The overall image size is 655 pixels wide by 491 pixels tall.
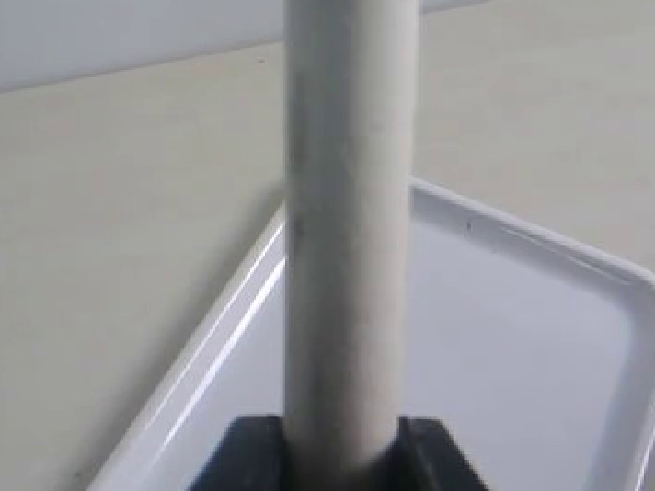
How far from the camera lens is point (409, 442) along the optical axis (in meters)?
0.11

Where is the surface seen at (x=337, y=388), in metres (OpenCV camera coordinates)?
(0.001, 0.015, 0.094)

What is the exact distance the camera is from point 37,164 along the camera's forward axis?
47.0cm

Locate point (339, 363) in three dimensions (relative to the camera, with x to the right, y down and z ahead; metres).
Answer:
(0.001, 0.012, 0.093)

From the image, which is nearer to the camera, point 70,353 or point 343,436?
point 343,436

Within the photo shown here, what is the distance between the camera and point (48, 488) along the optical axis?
37.0cm

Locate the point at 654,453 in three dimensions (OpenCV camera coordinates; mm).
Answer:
(139, 88, 386)

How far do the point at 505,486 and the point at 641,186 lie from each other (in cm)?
18.7

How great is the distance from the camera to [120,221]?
0.45m

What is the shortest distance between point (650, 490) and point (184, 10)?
0.34 m

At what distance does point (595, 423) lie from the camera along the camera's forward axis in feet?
1.29

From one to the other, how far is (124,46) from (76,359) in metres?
0.19

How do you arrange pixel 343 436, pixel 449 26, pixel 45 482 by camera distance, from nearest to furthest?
pixel 343 436 < pixel 45 482 < pixel 449 26

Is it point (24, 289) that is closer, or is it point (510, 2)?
point (24, 289)

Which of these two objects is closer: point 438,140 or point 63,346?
point 63,346

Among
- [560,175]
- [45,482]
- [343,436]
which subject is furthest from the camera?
[560,175]

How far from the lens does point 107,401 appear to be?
393 mm

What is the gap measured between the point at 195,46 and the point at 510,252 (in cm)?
21.6

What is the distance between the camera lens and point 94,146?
478mm

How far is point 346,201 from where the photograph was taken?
0.09 metres

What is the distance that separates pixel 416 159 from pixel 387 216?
1.346 ft

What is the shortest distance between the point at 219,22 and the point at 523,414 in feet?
0.90

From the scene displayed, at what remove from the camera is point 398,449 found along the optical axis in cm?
10.4
